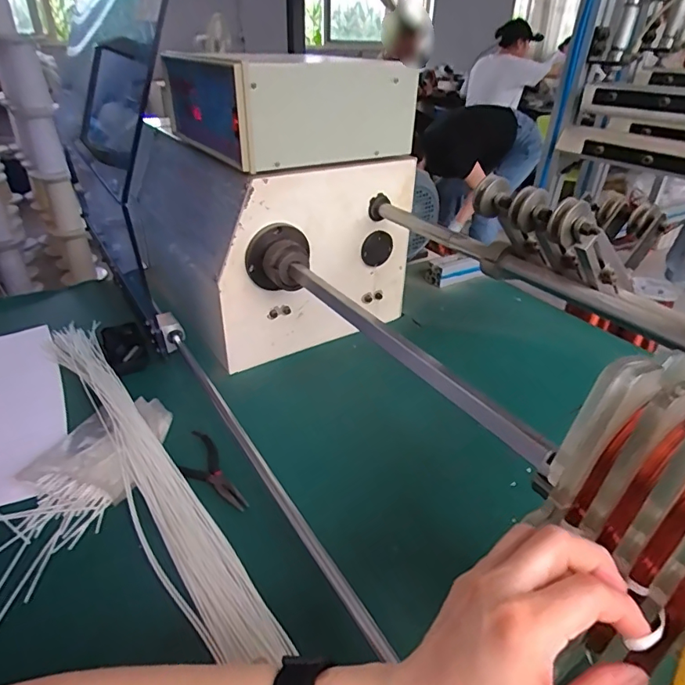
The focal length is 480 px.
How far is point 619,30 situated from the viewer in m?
0.817

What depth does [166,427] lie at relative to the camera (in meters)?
0.568

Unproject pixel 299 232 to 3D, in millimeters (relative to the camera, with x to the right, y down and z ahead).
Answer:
(-57, -146, 628)

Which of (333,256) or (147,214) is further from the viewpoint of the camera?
(147,214)

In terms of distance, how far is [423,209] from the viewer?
94.6 centimetres

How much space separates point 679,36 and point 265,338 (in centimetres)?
95.6

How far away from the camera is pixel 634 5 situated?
0.799 m

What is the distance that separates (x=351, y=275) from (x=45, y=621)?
20.54 inches

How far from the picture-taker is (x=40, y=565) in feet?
1.391

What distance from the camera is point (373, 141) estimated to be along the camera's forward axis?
25.83 inches

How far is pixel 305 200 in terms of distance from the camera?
0.607 meters

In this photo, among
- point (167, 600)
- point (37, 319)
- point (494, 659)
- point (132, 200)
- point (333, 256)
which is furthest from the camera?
point (132, 200)

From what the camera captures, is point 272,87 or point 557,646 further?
point 272,87

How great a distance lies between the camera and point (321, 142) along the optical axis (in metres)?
0.631

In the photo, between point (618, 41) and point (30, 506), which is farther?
point (618, 41)

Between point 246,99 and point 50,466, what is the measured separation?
0.444 m

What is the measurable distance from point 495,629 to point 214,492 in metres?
0.355

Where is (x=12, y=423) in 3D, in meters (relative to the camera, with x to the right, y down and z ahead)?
(-0.391, 0.096, 0.565)

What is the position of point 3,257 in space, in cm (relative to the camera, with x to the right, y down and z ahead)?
(-165.8, -41.6, 231.5)

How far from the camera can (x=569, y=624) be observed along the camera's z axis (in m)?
0.205

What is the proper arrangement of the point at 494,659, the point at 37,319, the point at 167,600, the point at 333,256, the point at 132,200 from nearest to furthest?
1. the point at 494,659
2. the point at 167,600
3. the point at 333,256
4. the point at 37,319
5. the point at 132,200

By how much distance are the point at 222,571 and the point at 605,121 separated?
1.108m

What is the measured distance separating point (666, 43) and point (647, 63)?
1.59 inches
